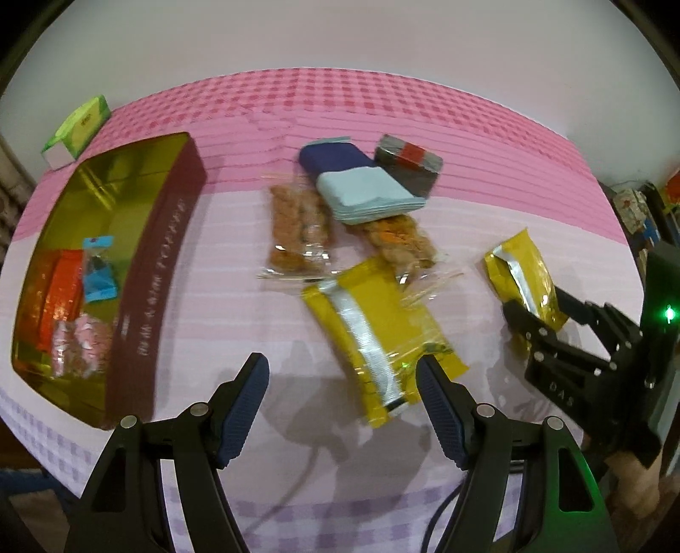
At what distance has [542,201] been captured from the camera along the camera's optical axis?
0.248 metres

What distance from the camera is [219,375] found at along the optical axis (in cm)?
15.0

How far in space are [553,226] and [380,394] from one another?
291 mm

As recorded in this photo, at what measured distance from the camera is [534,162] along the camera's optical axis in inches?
11.13

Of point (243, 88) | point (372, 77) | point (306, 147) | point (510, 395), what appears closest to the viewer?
point (510, 395)

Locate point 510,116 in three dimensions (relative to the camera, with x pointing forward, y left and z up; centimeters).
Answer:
(33.4, -31.8, 32.3)

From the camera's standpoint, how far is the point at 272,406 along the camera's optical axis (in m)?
0.147

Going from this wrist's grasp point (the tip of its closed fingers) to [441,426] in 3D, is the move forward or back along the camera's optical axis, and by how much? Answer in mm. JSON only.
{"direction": "back", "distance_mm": 52}

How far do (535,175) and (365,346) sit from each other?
0.348m

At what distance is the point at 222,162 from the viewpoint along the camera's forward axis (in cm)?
21.7

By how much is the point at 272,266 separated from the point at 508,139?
40.0cm

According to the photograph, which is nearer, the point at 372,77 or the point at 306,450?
the point at 306,450

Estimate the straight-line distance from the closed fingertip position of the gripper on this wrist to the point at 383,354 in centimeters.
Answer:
2.7

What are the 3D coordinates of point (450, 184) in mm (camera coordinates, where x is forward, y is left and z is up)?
(231, -110, 104)

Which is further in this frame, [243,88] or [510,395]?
[243,88]

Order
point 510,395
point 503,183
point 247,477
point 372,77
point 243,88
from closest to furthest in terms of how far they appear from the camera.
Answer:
point 247,477, point 510,395, point 503,183, point 243,88, point 372,77

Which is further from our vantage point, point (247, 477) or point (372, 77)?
point (372, 77)

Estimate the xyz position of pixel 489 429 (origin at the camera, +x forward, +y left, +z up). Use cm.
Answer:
(6.1, -4.5, -4.2)

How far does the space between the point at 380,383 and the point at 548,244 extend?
24.9 centimetres

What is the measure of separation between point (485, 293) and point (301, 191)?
0.546ft

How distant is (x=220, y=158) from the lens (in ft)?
0.721

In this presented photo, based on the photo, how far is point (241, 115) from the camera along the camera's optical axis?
0.816 feet

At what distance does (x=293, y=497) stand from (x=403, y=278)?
0.516 ft

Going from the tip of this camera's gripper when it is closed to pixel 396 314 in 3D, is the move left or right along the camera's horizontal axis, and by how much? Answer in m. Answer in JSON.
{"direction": "right", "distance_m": 0.034}

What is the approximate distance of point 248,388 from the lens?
86mm

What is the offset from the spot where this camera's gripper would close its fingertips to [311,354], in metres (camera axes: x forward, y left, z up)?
(0.031, 0.018, -0.007)

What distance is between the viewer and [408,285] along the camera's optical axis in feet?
0.523
